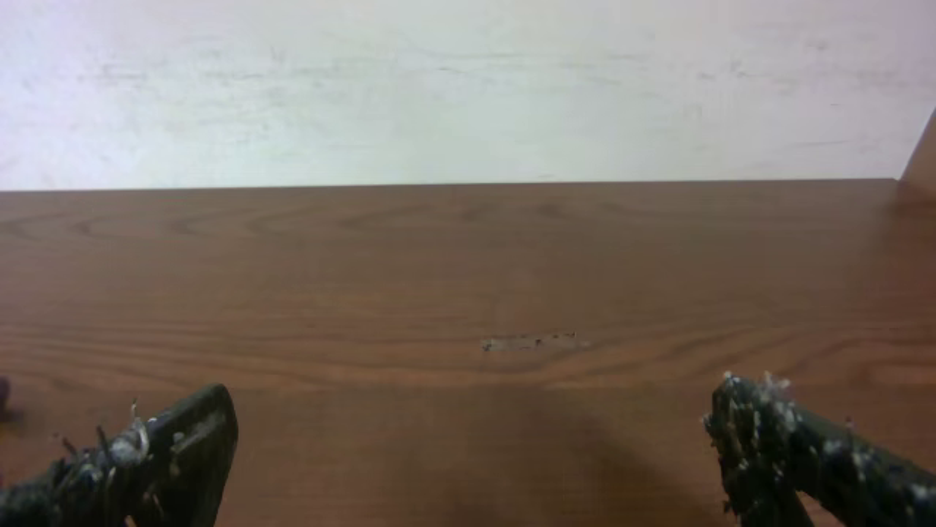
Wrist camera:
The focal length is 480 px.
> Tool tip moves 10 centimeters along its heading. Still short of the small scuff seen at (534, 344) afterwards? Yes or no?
yes
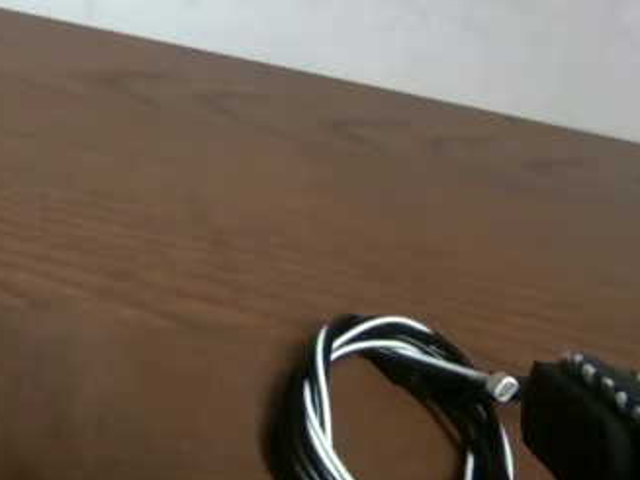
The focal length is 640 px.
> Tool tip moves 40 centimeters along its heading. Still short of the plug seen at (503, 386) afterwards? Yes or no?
no
